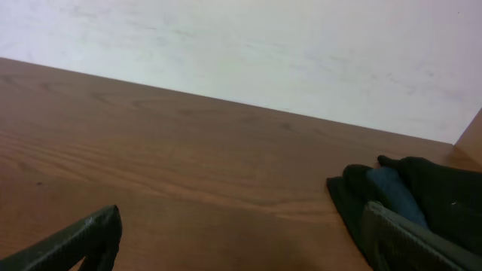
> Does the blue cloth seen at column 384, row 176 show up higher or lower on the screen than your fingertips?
Higher.
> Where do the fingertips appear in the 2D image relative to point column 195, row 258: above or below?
Above.
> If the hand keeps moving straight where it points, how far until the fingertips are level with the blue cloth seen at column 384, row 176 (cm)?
Approximately 26.5 cm.
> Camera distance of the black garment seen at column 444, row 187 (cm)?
Approximately 37.1 cm.
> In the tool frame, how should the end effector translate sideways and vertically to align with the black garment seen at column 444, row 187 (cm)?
Right by 31.5 cm, down by 15.8 cm.
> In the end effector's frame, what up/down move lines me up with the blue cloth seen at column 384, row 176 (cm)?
Down by 15.7 cm.
